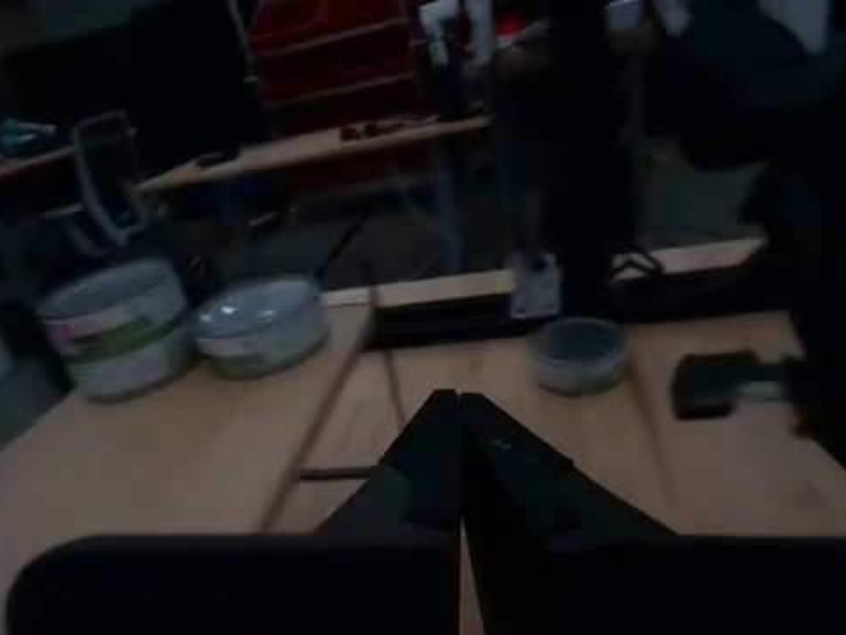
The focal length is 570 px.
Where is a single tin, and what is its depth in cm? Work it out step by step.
Position in the image: (578, 353)
Edge pixels: (534, 360), (628, 351)
Size in the image = sqrt((628 - 534)^2 + (360 - 351)^2) = 94 px
Actual size: about 8.2 cm
Distance = focal length * actual size / size in the image = 570 * 8.2 / 94 = 49.7 cm
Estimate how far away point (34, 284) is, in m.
2.91
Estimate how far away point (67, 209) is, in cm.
293.2
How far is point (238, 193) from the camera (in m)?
3.19
